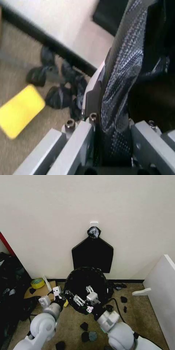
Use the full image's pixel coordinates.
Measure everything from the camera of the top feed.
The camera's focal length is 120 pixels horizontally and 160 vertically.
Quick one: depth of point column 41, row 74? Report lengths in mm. 377 millimetres
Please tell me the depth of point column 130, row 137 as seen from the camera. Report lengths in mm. 84 millimetres
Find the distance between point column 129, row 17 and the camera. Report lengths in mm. 78 millimetres
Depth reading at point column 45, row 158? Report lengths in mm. 65 millimetres
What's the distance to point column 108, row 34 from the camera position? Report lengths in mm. 379 millimetres
